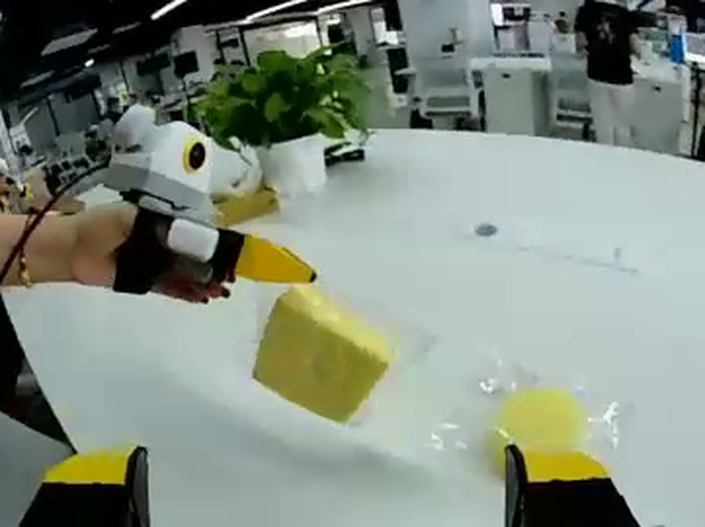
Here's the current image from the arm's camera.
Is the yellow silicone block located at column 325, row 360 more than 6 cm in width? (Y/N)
Y

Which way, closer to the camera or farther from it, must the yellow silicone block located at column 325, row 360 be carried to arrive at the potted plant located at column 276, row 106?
farther

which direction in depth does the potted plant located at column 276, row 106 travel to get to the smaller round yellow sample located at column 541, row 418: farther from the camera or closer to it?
closer

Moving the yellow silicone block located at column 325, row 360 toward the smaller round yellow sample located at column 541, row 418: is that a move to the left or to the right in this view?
right

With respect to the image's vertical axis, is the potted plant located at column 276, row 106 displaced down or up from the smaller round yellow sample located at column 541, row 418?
up

